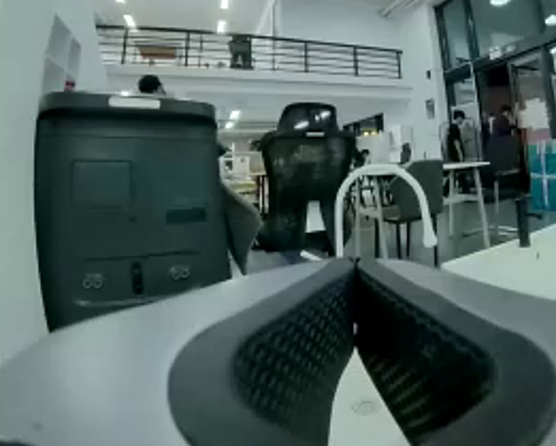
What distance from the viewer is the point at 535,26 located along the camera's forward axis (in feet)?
11.403

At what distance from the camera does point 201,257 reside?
1.004 meters

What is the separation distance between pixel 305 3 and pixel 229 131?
10.852 ft

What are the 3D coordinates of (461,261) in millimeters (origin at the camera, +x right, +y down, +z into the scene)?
(589, 160, 1000)

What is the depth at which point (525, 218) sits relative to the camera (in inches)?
38.59

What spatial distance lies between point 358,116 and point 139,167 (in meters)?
6.937

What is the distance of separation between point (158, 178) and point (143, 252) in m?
0.207

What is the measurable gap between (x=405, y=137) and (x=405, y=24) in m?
2.720

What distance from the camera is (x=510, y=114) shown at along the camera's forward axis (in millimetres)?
4437

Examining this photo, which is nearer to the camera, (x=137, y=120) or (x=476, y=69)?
(x=137, y=120)

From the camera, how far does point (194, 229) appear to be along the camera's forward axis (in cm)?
98.5

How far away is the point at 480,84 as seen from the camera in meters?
4.830

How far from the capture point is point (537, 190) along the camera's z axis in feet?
11.254

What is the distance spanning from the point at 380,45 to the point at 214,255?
7.188 metres

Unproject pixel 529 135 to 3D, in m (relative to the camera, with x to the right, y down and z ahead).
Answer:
(4.106, -1.152, 4.178)

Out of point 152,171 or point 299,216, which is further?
point 299,216

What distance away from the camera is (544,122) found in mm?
3892

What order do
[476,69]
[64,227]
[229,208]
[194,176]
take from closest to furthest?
[64,227] < [194,176] < [229,208] < [476,69]

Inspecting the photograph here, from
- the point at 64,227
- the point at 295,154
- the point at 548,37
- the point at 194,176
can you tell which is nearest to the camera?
the point at 64,227

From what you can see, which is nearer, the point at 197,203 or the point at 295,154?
the point at 197,203

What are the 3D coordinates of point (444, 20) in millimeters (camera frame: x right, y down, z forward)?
(3509, -4142, 5242)

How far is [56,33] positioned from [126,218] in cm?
214.1

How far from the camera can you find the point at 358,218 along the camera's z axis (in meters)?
2.794
